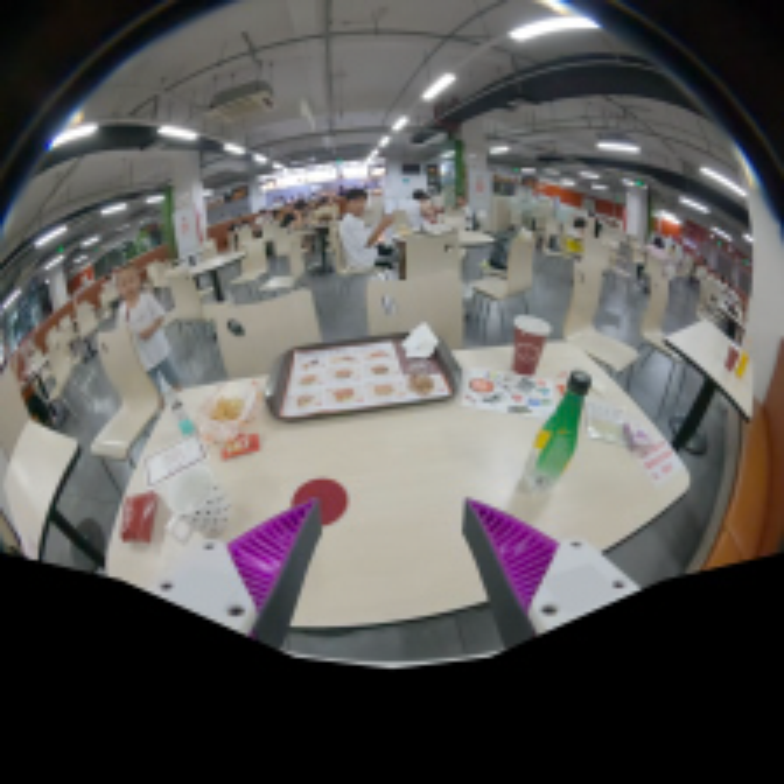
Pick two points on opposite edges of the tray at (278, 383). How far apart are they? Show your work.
Physical span ≈ 43.0 cm
Edge pixels: (269, 388), (456, 363)
Span in pixels = sqrt((456 - 269)^2 + (388 - 363)^2) = 189 px
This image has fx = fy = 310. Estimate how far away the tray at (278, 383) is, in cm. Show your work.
Depth = focal length * physical span / span in pixels = 310 * 43.0 / 189 = 70.5 cm
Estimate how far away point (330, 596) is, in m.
0.318
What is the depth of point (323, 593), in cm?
32.2
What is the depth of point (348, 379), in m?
0.696
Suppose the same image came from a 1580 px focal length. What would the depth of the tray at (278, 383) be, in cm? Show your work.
Depth = focal length * physical span / span in pixels = 1580 * 43.0 / 189 = 359.5 cm
